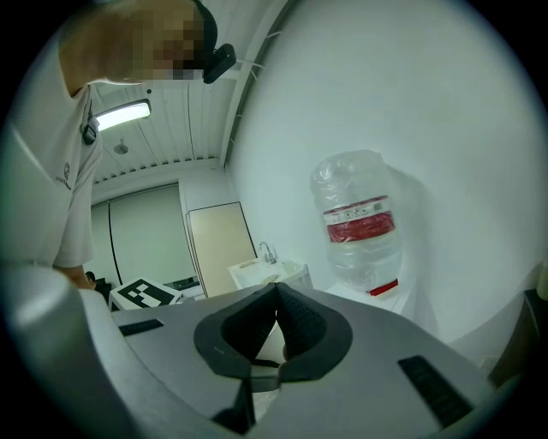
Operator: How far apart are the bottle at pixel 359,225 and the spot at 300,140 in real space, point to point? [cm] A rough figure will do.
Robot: 68 centimeters.
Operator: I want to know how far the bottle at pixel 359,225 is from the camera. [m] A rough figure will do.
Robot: 0.31 meters.
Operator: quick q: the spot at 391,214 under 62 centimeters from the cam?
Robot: Yes.
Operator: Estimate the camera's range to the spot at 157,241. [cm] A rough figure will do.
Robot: 192 centimeters.
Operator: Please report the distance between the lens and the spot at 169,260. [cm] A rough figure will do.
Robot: 195 centimeters.
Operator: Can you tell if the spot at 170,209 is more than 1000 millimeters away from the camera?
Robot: Yes.
